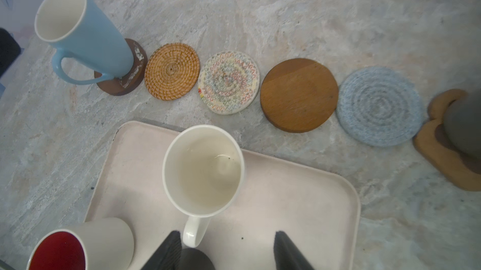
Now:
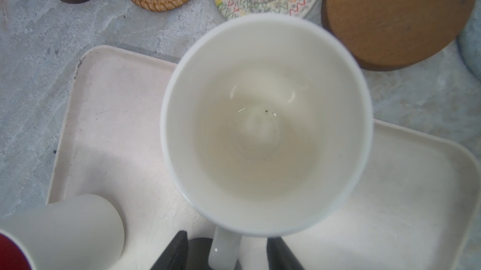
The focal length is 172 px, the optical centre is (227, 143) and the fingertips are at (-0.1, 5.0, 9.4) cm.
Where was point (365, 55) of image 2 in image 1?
[284, 124]
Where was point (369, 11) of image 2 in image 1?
[283, 101]
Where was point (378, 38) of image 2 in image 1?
[290, 115]
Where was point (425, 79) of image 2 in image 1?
[323, 137]
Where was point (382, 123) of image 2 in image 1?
[296, 164]
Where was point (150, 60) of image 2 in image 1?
[160, 129]
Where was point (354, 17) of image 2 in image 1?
[275, 105]
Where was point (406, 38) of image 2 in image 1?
[305, 115]
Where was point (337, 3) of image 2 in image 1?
[265, 97]
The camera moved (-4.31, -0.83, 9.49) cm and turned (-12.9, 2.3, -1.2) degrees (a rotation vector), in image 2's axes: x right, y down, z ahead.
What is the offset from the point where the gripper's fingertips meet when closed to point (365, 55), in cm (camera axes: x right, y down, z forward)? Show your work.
Same point in image 1: (284, 124)
Lens distortion: small
With the camera's turn undone = (284, 124) rotated by (12.9, -2.3, 1.2) degrees = (280, 85)
Disparity in x = 280 − 365 = -85 px
Pixels from centre = 280 − 227 = 53 px
Depth = (focal length × move right − pixels from centre × move ahead) / disparity = (172 × (-4.31) − 53 × 9.49) / (-85) = (-741.32 − 502.97) / (-85) = -1244.29 / (-85) = 14.6 cm
Right of the camera ≈ 11.9 cm
Down from the camera ≈ -7.1 cm
From the fingertips = (right, down, depth) − fingertips = (11.9, -7.1, 14.6) − (-0.1, 5.0, 9.4) = (12.0, -12.1, 5.2) cm
Between the fingers? no
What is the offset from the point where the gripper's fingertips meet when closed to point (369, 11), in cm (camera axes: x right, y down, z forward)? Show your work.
Same point in image 1: (283, 101)
Lens distortion: small
With the camera's turn undone = (283, 101) rotated by (12.9, -2.3, 1.2) degrees = (281, 59)
Disparity in x = 281 − 369 = -88 px
Pixels from centre = 281 − 227 = 54 px
Depth = (focal length × move right − pixels from centre × move ahead) / disparity = (172 × (-4.31) − 54 × 9.49) / (-88) = (-741.32 − 512.46) / (-88) = -1253.78 / (-88) = 14.2 cm
Right of the camera ≈ 11.9 cm
Down from the camera ≈ -10.3 cm
From the fingertips = (right, down, depth) − fingertips = (11.9, -10.3, 14.2) − (-0.1, 5.0, 9.4) = (12.0, -15.3, 4.8) cm
Between the fingers? no
